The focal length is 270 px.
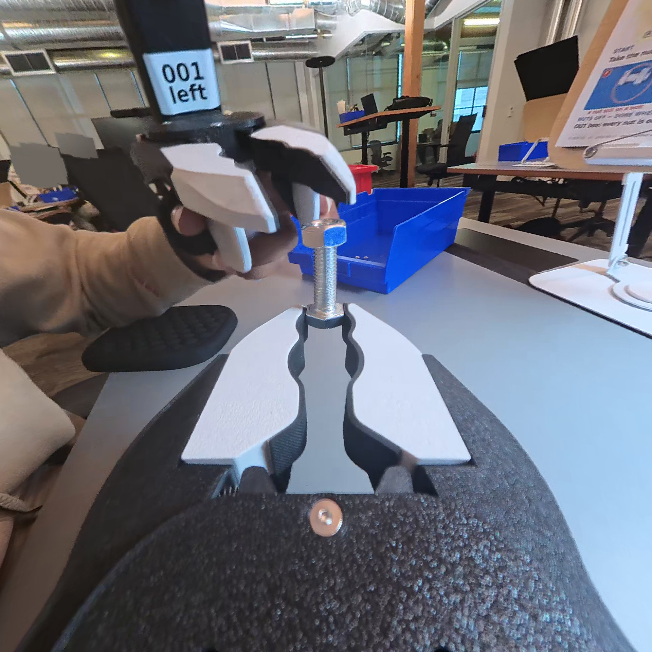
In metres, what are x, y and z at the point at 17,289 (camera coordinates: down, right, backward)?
(-0.037, -0.310, -0.274)

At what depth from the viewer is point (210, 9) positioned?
12.652 ft

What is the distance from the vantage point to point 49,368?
1.589 m

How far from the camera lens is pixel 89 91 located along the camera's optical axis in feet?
15.878

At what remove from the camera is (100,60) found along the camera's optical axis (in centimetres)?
465.3

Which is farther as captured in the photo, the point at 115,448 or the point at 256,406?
the point at 115,448

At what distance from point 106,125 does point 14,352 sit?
15.081 feet

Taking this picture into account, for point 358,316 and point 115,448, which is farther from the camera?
point 115,448

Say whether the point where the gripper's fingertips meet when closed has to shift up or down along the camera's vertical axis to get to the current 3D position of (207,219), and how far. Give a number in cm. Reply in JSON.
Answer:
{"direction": "up", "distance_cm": 4.9}

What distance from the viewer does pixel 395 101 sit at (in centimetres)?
283.3

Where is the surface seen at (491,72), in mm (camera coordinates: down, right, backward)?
(-3699, 2417, -3986)

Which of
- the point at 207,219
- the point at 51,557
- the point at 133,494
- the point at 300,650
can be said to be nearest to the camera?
the point at 300,650

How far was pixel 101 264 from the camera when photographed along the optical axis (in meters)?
0.306

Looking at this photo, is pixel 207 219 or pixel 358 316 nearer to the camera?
pixel 358 316

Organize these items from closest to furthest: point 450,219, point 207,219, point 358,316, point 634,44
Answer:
point 358,316 < point 207,219 < point 634,44 < point 450,219

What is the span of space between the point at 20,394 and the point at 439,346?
370 millimetres

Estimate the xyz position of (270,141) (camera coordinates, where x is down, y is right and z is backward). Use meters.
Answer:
(-0.094, -0.028, -0.140)

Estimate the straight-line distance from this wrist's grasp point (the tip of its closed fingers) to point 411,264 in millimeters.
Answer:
334

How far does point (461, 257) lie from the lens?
19.62 inches

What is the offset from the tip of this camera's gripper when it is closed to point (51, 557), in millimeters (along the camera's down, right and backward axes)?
(152, -170, -26)

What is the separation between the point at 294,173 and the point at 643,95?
38.8 centimetres

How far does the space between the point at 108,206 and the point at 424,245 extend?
1034 mm

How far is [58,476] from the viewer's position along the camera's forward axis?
0.709 feet

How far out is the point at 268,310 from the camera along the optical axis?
0.409 m

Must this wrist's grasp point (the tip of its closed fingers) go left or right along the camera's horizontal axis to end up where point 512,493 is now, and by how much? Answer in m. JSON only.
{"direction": "right", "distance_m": 0.039}

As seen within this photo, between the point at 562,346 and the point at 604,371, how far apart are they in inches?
1.54

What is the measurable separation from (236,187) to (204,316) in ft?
1.014
